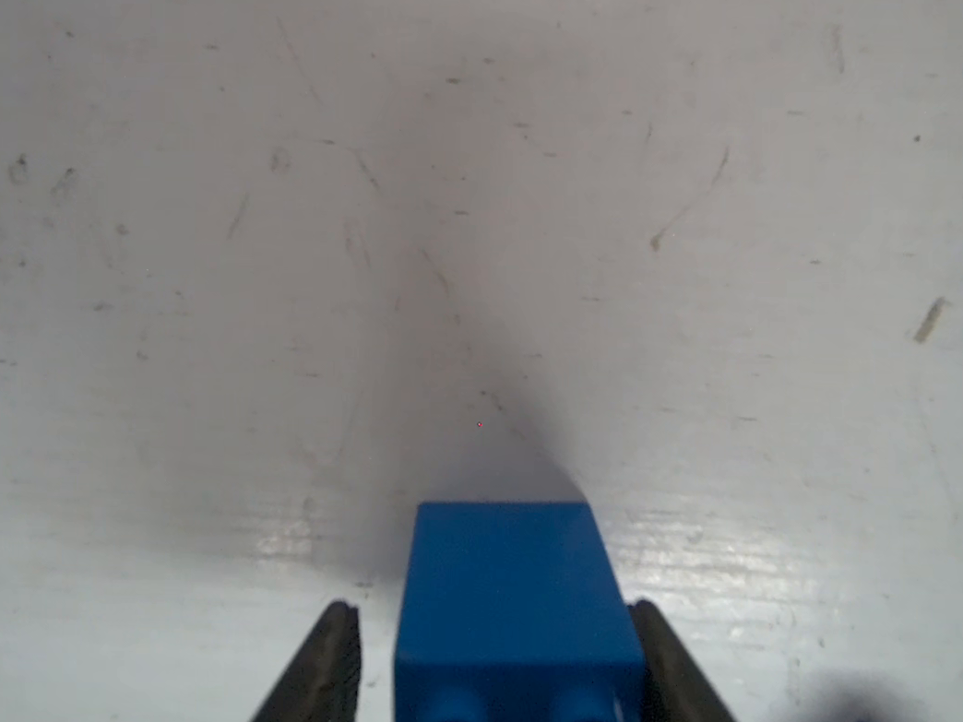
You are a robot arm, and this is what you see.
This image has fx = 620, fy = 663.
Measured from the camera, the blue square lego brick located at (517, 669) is 8 centimetres away.
